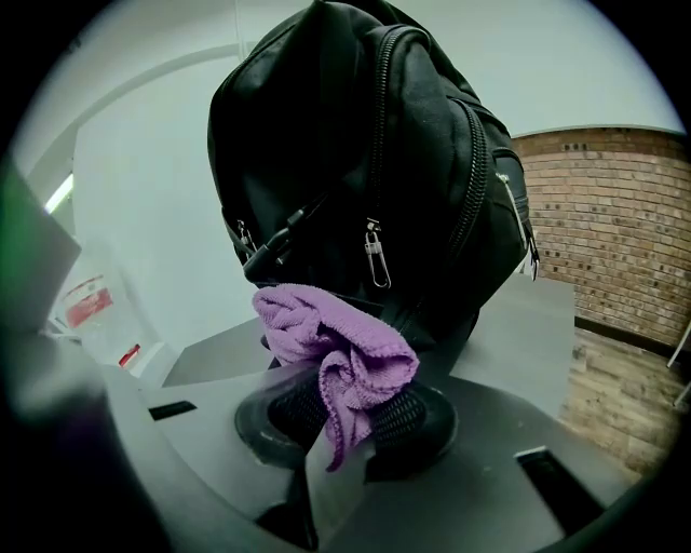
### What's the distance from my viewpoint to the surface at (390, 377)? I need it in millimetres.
From the lens, the surface at (390, 377) is about 73 mm away.

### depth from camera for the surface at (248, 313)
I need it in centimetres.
The range from the camera to the surface at (248, 313) is 62.2 cm.

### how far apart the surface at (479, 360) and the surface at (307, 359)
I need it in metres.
The surface at (479, 360) and the surface at (307, 359) are 0.303 m apart.

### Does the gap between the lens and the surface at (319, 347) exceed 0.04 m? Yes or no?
Yes.

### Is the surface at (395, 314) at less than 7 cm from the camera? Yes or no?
No.

